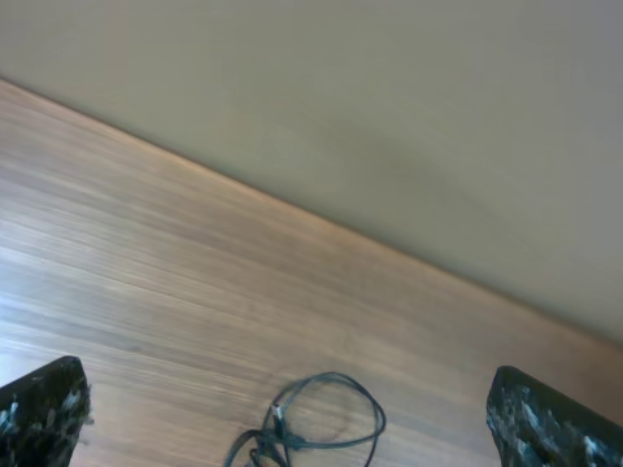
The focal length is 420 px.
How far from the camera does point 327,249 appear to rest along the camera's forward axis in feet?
1.876

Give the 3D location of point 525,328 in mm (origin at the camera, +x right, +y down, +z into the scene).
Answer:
(326, 146, 654)

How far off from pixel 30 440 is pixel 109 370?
14.95 inches

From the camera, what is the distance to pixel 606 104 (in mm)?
373

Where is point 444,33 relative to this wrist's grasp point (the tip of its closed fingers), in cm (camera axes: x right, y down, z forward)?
(11.4, -19.8, 25.3)

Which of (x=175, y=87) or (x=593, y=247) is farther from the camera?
(x=593, y=247)

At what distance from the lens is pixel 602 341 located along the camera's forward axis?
0.711m

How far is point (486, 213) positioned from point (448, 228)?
0.057 meters

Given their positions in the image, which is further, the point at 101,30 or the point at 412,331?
the point at 412,331

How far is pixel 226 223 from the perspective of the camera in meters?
0.527

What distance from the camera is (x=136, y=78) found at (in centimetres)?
45.5

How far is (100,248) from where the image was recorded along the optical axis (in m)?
0.454

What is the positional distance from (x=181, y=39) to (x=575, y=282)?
598 mm

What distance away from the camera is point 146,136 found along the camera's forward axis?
0.532 meters

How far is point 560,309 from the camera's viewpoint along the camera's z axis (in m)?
0.679

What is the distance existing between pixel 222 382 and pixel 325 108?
31.0 centimetres

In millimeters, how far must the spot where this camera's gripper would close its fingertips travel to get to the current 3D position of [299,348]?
416

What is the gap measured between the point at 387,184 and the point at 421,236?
115 millimetres

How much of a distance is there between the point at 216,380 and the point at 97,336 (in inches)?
5.10

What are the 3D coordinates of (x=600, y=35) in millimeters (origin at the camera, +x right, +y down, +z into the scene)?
(219, -150, 326)

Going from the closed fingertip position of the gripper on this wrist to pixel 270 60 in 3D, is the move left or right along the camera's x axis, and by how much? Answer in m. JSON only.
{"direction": "left", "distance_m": 0.035}

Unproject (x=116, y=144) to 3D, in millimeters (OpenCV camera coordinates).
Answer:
(-243, -110, 512)

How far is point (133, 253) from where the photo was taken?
466mm

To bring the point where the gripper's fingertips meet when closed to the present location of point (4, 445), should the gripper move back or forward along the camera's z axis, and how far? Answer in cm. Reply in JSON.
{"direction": "back", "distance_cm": 2.8}

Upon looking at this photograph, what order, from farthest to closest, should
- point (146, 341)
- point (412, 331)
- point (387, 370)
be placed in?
point (412, 331)
point (387, 370)
point (146, 341)

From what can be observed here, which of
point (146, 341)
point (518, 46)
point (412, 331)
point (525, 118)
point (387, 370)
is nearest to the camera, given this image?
point (518, 46)

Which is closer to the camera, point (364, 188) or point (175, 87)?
point (175, 87)
